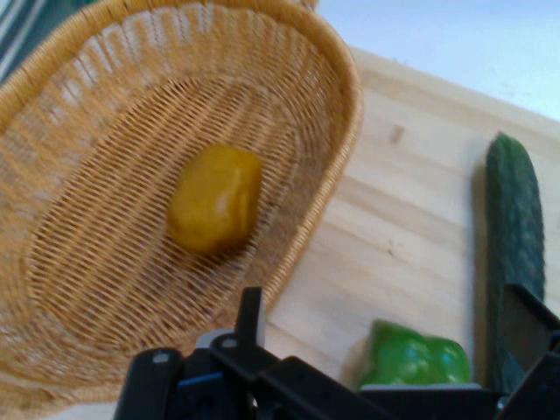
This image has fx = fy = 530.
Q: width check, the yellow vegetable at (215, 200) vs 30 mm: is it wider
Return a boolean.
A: true
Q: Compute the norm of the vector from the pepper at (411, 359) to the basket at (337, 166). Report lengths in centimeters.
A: around 13.0 cm
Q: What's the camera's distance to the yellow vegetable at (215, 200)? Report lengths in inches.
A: around 14.4 in
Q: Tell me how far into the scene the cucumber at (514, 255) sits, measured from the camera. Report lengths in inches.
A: around 14.3 in
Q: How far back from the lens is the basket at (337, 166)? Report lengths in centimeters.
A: around 35.5 cm
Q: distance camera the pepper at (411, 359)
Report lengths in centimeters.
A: around 31.6 cm
